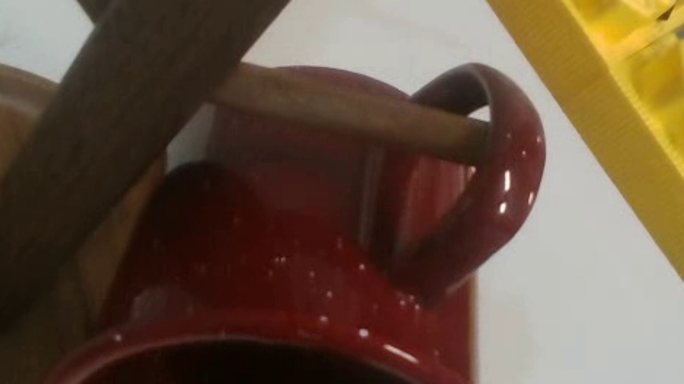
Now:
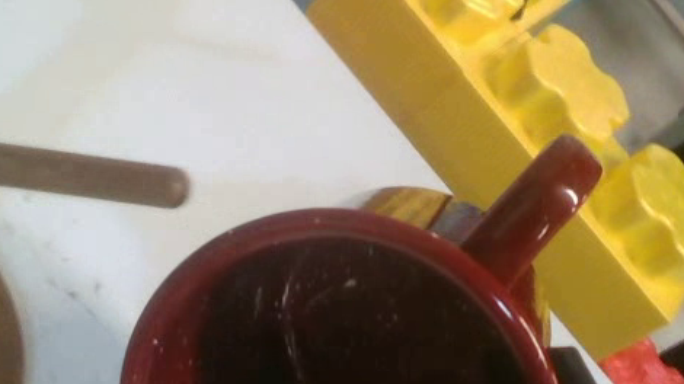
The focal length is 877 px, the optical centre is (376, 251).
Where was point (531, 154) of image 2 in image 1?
[674, 163]
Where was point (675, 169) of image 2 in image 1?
out of view
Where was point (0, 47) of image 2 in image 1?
out of view
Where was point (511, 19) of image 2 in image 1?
[658, 19]
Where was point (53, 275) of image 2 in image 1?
hidden
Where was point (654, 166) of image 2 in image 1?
out of view
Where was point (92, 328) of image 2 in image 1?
hidden
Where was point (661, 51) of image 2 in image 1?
out of view
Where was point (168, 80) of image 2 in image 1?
[350, 47]
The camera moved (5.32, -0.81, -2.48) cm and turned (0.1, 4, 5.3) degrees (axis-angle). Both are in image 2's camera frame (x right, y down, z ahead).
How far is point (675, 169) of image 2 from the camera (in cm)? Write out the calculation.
Same point in image 1: out of view, so can't triangulate
Depth by eye ≈ 85.4 cm
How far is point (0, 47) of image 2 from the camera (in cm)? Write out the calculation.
Same point in image 1: out of view, so can't triangulate
Depth by eye ≈ 38.8 cm
